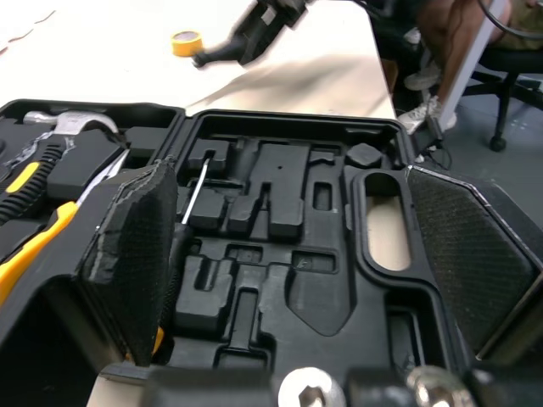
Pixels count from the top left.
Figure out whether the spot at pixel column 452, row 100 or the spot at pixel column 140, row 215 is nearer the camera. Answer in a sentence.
Of the spot at pixel column 140, row 215 and the spot at pixel column 452, row 100, the one in front from the camera's view is the spot at pixel column 140, row 215.
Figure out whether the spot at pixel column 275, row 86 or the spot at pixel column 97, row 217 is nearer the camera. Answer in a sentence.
Of the spot at pixel column 97, row 217 and the spot at pixel column 275, row 86, the one in front from the camera's view is the spot at pixel column 97, row 217.
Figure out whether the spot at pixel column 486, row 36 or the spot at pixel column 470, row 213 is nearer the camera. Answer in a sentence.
Of the spot at pixel column 470, row 213 and the spot at pixel column 486, row 36, the one in front from the camera's view is the spot at pixel column 470, row 213.
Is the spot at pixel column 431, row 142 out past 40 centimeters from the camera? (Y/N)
N
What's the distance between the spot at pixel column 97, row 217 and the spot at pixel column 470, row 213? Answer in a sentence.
In the real scene, the spot at pixel column 97, row 217 and the spot at pixel column 470, row 213 are separated by 7.6 centimeters, point to point.
